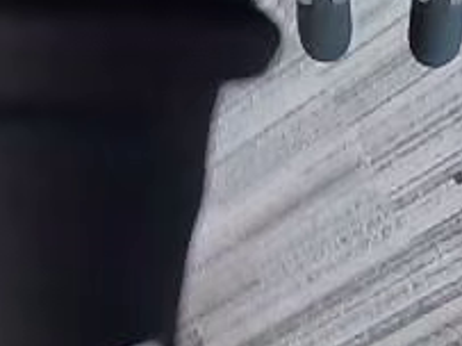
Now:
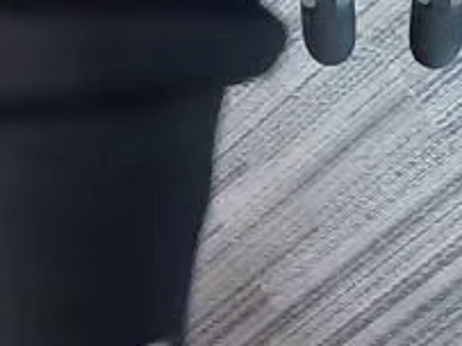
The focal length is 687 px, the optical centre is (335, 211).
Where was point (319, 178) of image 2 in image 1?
[267, 232]
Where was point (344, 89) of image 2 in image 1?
[302, 145]
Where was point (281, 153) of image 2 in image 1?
[234, 200]
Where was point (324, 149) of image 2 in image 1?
[275, 202]
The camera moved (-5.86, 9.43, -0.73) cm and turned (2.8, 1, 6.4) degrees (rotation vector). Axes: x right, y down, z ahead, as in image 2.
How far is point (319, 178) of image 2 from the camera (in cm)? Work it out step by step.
Match in image 1: (267, 232)
Lens distortion: small
Without the rotation = (267, 232) rotated by (-2.8, -1, -6.4) degrees = (259, 274)
Shift in y = 274 - 178 = 96 px
Pixels from centre = 274 - 211 = 63 px
Depth = (focal length × move down - pixels from centre × move ahead) / shift = (687 × 9.43 - 63 × (-0.73)) / 96 = (6478.41 - (-45.99)) / 96 = 6524.4 / 96 = 68.0 cm
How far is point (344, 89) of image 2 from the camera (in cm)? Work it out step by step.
Match in image 1: (302, 145)
Lens distortion: small
Without the rotation = (302, 145) rotated by (-2.8, -1, -6.4) degrees = (285, 183)
Shift in y = 183 - 89 = 94 px
Pixels from centre = 183 - 211 = -28 px
Depth = (focal length × move down - pixels from centre × move ahead) / shift = (687 × 9.43 - (-28) × (-0.73)) / 94 = (6478.41 - 20.44) / 94 = 6457.97 / 94 = 68.7 cm
